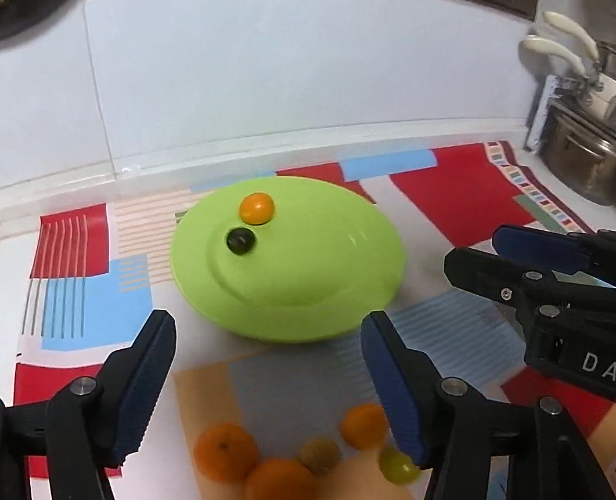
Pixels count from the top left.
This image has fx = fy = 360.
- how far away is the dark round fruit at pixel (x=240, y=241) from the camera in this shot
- 324 millimeters
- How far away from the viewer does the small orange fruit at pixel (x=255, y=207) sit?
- 359 millimeters
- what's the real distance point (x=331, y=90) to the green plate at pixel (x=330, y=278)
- 231 millimeters
